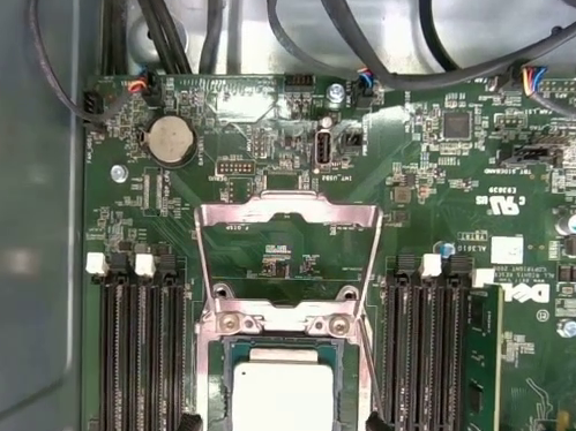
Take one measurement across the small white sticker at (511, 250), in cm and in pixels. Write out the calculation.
Actual size ≈ 1.4 cm
Edge pixels: (491, 250), (523, 250)
Size in pixels = 523 − 491 = 32 px
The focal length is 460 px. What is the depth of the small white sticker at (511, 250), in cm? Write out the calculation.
Distance from the camera = focal length × actual size ÷ size in pixels = 460 × 1.4 ÷ 32 = 20.1 cm
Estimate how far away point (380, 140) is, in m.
0.198
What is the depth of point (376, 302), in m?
0.199
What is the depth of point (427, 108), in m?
0.197
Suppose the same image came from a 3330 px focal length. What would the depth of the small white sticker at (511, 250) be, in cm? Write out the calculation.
Distance from the camera = focal length × actual size ÷ size in pixels = 3330 × 1.4 ÷ 32 = 145.7 cm
